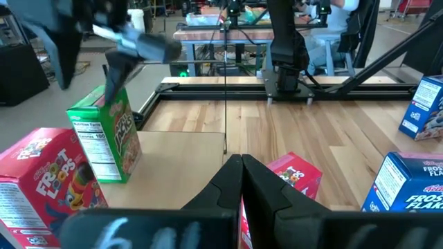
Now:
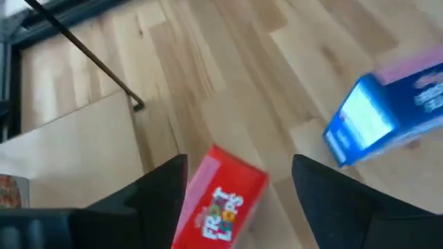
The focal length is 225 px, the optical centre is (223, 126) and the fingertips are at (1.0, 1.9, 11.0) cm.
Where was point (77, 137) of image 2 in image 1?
[183, 144]
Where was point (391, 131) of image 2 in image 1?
[406, 180]
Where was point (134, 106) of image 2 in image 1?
[223, 149]
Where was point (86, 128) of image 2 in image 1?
[191, 142]
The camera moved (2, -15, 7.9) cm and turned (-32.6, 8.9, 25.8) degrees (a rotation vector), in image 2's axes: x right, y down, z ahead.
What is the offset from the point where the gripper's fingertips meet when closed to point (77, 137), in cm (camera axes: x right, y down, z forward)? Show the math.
In image 1: (183, 144)
Lens distortion: small
Corrected for the turn = (183, 144) rotated by (32.6, -8.9, -25.8) degrees = (122, 37)
Shift in y = 37 − 137 = -100 px
Pixels from centre = 37 − 126 = -89 px
Depth = (focal length × move down − pixels from centre × move ahead) ÷ shift = (225 × (-15) − (-89) × 7.9) ÷ (-100) = (-3375 − (-703.1)) ÷ (-100) = -2671.9 ÷ (-100) = 26.7 cm
Right of the camera = (x − centre x) × depth ÷ focal length = (77 − 223) × 26.7 ÷ 225 = -17.3 cm
Down from the camera = (y − centre y) × depth ÷ focal length = (137 − 126) × 26.7 ÷ 225 = 1.3 cm
From the fingertips = (right, down, depth) − fingertips = (-17.3, 1.3, 26.7) − (1.0, 1.9, 11.0) = (-18.3, -0.6, 15.7) cm
Between the fingers? no
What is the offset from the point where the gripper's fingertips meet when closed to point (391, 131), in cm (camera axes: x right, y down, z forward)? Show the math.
In image 1: (406, 180)
Lens distortion: small
Corrected for the turn = (406, 180) rotated by (32.6, -8.9, -25.8) degrees = (349, -28)
Shift in y = -28 − 131 = -159 px
Pixels from centre = -28 − 126 = -154 px
Depth = (focal length × move down − pixels from centre × move ahead) ÷ shift = (225 × (-15) − (-154) × 7.9) ÷ (-159) = (-3375 − (-1216.6)) ÷ (-159) = -2158.4 ÷ (-159) = 13.6 cm
Right of the camera = (x − centre x) × depth ÷ focal length = (391 − 223) × 13.6 ÷ 225 = 10.2 cm
Down from the camera = (y − centre y) × depth ÷ focal length = (131 − 126) × 13.6 ÷ 225 = 0.3 cm
From the fingertips = (right, down, depth) − fingertips = (10.2, 0.3, 13.6) − (1.0, 1.9, 11.0) = (9.2, -1.6, 2.6) cm
Between the fingers? no
